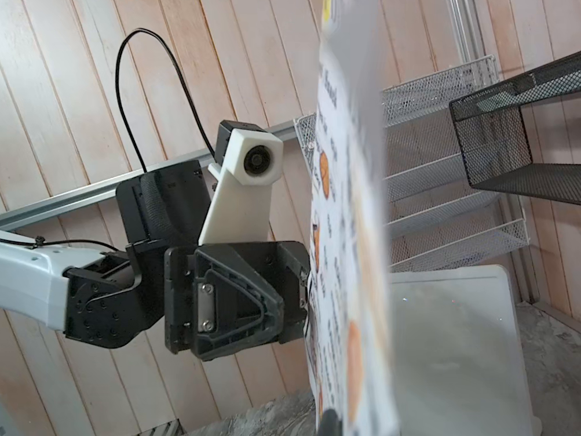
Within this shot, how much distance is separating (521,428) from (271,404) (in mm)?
443

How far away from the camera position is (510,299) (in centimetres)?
36.8

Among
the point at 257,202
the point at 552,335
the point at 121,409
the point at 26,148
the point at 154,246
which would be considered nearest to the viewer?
the point at 257,202

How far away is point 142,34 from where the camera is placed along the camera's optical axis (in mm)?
701

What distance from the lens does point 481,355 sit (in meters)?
0.40

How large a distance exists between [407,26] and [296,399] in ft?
2.14

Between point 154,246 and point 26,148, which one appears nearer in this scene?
point 154,246

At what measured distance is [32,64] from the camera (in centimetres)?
71.2

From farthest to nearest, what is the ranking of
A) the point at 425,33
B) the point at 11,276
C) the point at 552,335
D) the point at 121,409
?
the point at 121,409
the point at 425,33
the point at 552,335
the point at 11,276

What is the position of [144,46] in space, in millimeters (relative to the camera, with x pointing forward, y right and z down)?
(703, -243, -275)

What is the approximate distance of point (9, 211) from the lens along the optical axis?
72.9cm

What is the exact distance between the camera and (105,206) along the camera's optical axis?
2.413ft

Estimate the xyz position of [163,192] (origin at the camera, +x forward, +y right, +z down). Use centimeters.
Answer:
(32.2, -9.6, -1.9)

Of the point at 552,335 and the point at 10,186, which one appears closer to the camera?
the point at 552,335

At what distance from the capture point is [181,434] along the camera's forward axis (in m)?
0.77

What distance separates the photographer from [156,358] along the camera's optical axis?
0.76 m

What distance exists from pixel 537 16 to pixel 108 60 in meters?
0.69

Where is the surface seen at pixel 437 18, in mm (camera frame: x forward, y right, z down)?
(669, 270, -340)

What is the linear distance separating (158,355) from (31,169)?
0.37 meters

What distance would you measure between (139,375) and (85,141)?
0.40 metres

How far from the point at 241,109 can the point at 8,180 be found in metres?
0.41

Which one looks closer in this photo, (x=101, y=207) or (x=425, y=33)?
(x=425, y=33)

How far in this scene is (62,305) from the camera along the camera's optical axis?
0.34 metres
